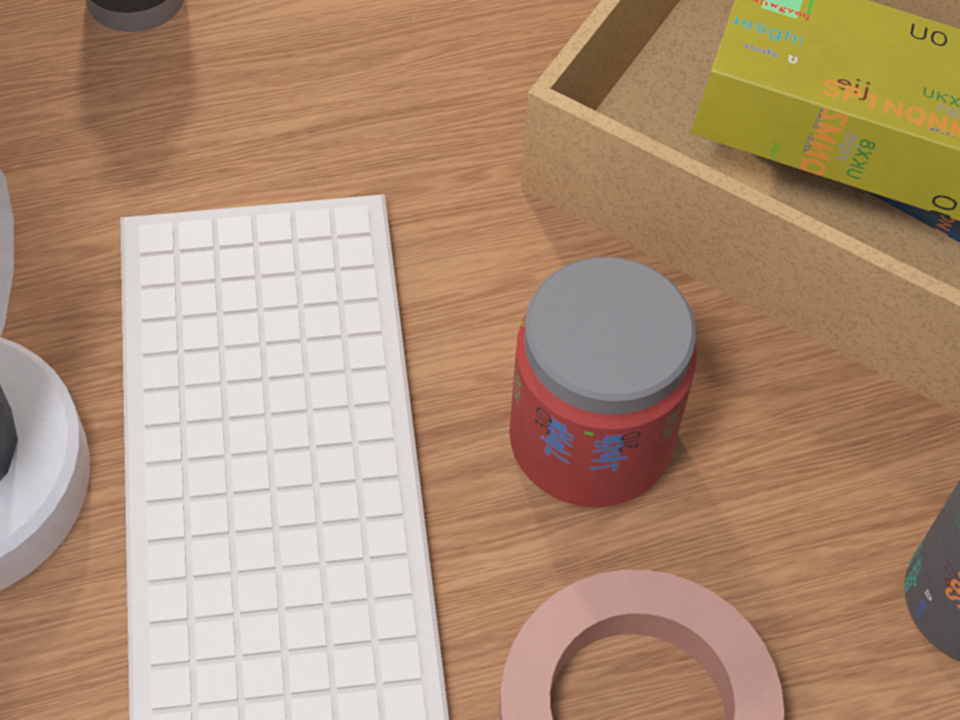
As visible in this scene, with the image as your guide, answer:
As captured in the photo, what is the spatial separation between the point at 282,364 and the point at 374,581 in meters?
0.117

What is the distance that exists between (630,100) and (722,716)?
1.096 ft

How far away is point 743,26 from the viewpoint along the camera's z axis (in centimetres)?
75.5

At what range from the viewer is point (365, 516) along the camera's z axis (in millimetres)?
712

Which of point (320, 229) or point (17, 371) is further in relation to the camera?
point (320, 229)

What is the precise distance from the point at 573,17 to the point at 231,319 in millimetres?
269

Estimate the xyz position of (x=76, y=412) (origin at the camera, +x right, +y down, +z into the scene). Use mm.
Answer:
(-180, 23, 720)

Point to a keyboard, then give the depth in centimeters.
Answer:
(272, 470), 72.2 centimeters

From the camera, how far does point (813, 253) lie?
2.403 ft

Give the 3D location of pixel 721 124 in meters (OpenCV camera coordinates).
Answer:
(0.112, -0.109, 0.751)

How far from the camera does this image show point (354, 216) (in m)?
0.792

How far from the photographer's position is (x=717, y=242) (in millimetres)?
766

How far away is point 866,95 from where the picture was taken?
2.415ft

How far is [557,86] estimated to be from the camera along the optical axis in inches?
30.32

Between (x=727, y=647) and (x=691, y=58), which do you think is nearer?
(x=727, y=647)

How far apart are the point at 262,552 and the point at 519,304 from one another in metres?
0.181

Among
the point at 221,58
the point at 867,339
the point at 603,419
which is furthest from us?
the point at 221,58

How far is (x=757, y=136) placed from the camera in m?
0.750
